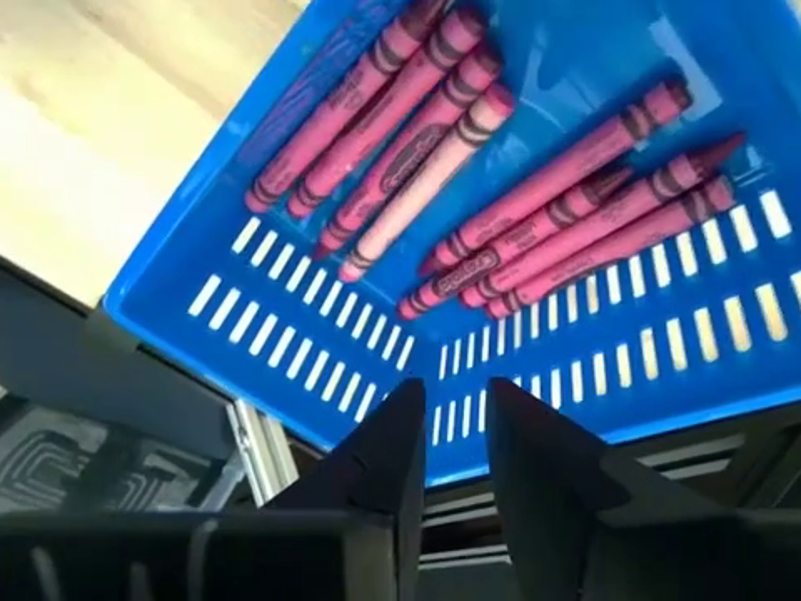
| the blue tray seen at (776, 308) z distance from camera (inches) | 5 |
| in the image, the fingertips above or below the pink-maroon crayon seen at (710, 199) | below |
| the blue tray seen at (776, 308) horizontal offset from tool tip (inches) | 3 to the right |
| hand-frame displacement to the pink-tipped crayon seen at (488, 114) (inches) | 0 to the right, 2 up, 2 forward |
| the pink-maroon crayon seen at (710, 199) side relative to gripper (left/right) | right |
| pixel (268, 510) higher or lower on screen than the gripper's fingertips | lower |
